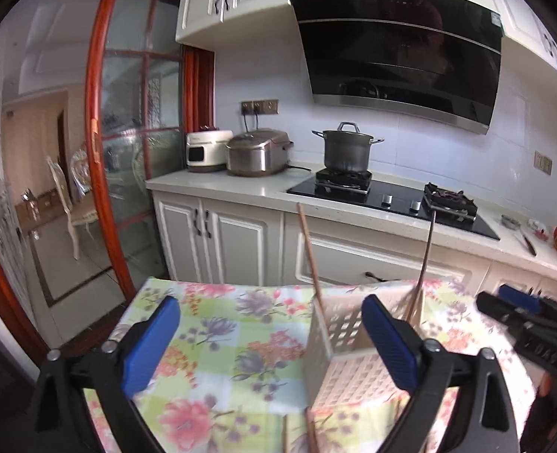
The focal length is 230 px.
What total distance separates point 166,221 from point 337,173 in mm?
877

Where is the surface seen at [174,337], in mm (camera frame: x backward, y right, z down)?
(-332, -179, 190)

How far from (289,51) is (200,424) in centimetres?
153.3

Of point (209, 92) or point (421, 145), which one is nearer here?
point (421, 145)

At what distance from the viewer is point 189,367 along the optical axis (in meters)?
0.281

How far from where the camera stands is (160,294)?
1.412ft

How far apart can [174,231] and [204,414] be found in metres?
1.028

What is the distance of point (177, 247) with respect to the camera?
115.2cm

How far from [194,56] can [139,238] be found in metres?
1.293

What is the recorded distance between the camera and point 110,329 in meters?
1.110

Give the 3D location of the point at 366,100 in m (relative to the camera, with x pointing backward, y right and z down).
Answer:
(-0.912, 0.421, -0.597)

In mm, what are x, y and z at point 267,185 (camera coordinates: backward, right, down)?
(-904, -43, -162)

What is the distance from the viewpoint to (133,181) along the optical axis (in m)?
1.145

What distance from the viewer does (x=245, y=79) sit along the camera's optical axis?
1.226 metres

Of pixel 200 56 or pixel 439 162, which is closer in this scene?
pixel 439 162

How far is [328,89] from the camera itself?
0.946 meters

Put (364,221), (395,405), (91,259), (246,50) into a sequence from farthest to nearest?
(91,259) > (246,50) > (364,221) > (395,405)

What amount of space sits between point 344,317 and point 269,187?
674 mm

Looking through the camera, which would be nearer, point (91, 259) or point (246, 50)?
point (246, 50)

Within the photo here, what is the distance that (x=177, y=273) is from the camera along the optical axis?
4.114ft

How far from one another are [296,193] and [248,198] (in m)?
0.169

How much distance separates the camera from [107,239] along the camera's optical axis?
3.246ft

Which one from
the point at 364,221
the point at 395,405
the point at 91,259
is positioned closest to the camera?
the point at 395,405
